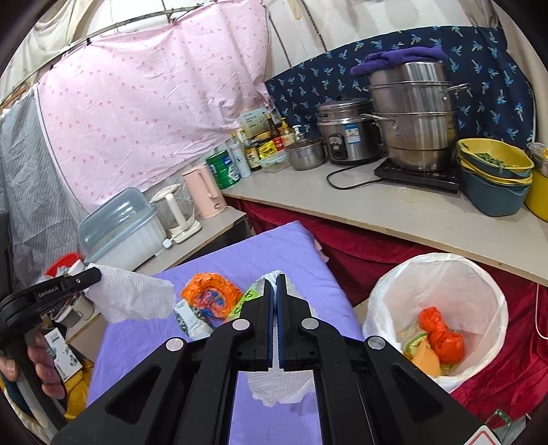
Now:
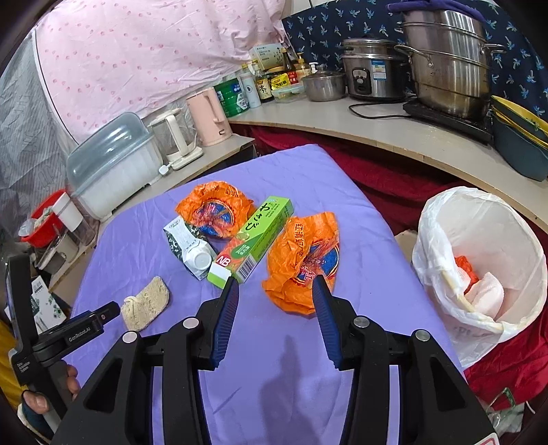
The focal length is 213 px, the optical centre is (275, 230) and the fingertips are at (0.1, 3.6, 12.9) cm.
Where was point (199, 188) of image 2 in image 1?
[198, 279]
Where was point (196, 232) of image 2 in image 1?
[198, 313]
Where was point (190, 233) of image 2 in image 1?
[193, 314]
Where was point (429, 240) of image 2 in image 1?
[374, 317]
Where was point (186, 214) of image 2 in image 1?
[189, 298]
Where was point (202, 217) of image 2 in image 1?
[201, 302]
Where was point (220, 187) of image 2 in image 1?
[213, 278]
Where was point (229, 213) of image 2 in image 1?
[222, 298]
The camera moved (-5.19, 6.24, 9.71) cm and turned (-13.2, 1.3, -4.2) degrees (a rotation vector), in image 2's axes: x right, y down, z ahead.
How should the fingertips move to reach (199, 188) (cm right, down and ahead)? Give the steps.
In image 1: (198, 279)
Lens distortion: too large to triangulate
Depth ≈ 33.3 cm
Right of the camera ≈ -12.6 cm
Down from the camera ≈ -6.9 cm
From the fingertips = (right, down, depth) - fingertips = (-12.6, -6.9, 33.3) - (0.1, 3.6, 12.9) = (-12.7, -10.5, 20.4) cm
Between the fingers? no
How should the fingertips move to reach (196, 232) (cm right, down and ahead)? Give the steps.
In image 1: (198, 313)
Lens distortion: too large to triangulate
Depth ≈ 32.0 cm
Right of the camera ≈ -12.5 cm
Down from the camera ≈ 0.3 cm
From the fingertips = (right, down, depth) - fingertips = (-12.5, 0.3, 32.0) - (0.1, 3.6, 12.9) = (-12.6, -3.3, 19.1) cm
Between the fingers? no
